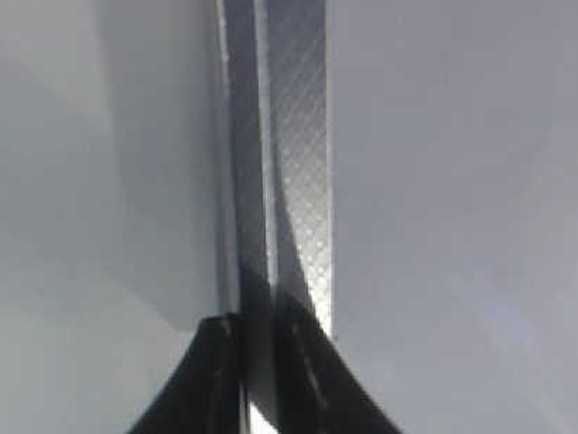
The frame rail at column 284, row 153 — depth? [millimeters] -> Close to 107 mm.
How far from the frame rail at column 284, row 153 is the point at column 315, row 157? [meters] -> Straight line: 0.005 m.
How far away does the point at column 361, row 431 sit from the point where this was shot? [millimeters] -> Roughly 83 mm from the viewpoint.
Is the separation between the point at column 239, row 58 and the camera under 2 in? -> No.
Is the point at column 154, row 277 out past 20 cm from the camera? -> No.
